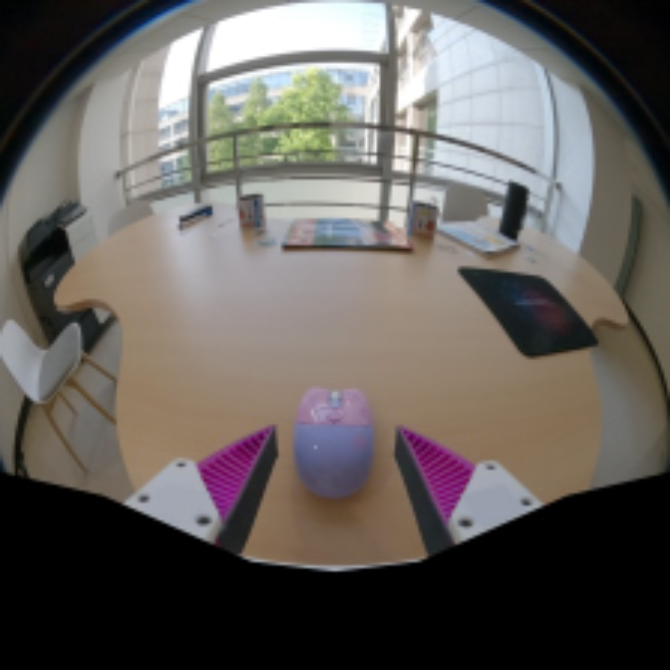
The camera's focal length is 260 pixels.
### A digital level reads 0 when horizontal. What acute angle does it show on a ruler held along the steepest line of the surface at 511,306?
1 degree.

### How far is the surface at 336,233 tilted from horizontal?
0 degrees.

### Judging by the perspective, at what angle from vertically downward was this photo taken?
48 degrees.

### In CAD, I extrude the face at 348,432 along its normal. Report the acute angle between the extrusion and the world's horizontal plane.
86 degrees.

